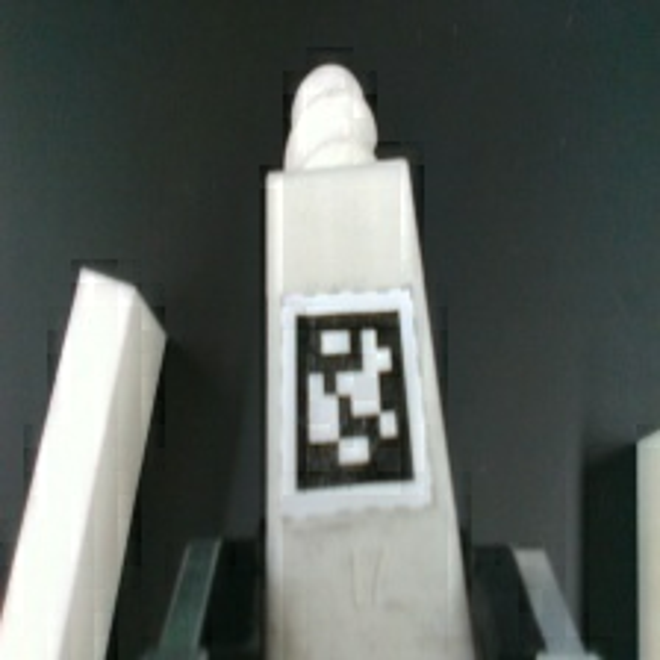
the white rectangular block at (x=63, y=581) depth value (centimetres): 13.9
